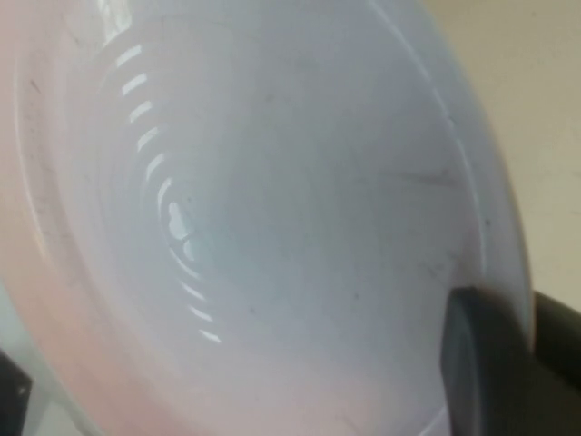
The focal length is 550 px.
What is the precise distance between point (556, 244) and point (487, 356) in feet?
0.54

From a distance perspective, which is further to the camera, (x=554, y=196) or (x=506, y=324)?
(x=554, y=196)

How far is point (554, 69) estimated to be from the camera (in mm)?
228

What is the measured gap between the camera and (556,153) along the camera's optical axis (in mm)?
228

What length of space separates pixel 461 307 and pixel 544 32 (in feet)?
0.55

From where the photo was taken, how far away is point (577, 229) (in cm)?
22.8

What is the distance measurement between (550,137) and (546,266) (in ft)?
0.18

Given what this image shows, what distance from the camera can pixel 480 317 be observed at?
9.9cm

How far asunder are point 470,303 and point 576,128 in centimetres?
16.0

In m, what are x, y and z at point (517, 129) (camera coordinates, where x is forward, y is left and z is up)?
(0.234, -0.099, 0.040)

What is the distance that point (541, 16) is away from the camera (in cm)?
22.7

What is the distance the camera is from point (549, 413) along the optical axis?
0.226 feet

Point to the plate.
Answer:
(273,209)

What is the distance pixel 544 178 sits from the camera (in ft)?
0.76

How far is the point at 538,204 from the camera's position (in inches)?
9.12

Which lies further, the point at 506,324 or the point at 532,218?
the point at 532,218

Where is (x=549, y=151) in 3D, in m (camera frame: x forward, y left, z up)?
(0.229, -0.110, 0.030)
